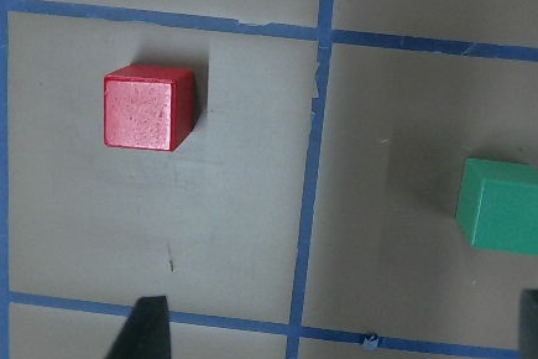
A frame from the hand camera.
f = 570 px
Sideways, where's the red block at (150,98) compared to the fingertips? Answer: With respect to the gripper tips, the lateral displacement of the red block at (150,98) is 10.8 centimeters left.
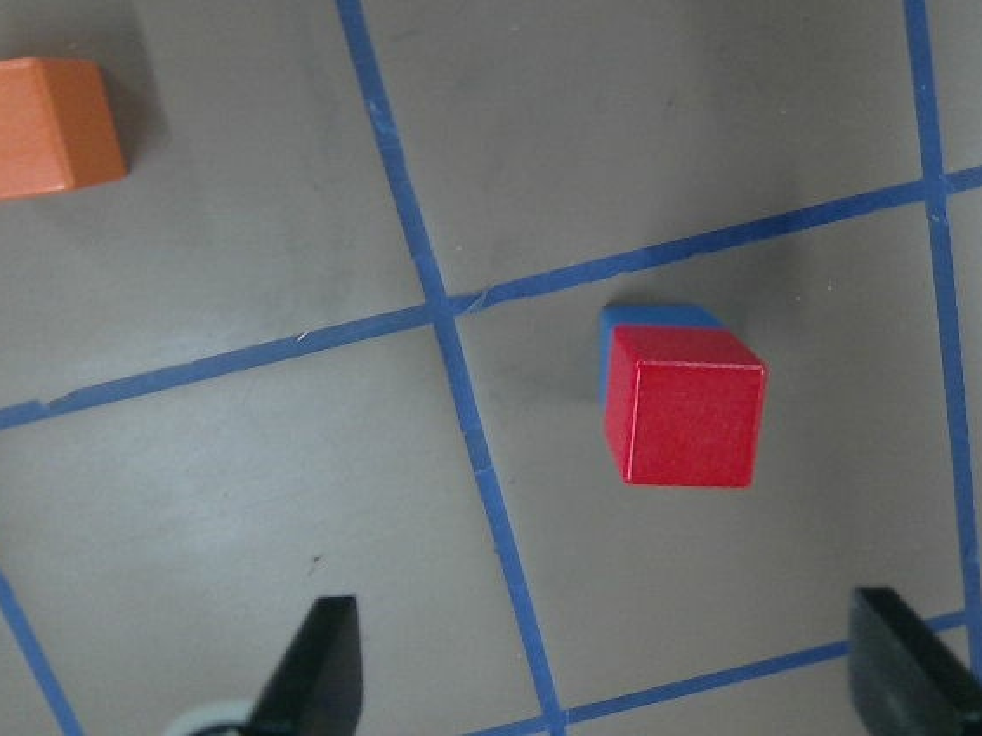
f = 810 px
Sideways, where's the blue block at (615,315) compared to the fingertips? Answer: With respect to the gripper tips, the lateral displacement of the blue block at (615,315) is 2.1 centimeters right.
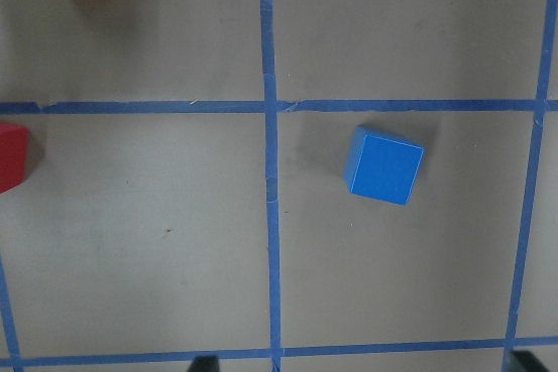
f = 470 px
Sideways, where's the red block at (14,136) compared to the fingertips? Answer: With respect to the gripper tips, the lateral displacement of the red block at (14,136) is 25.7 centimeters left.
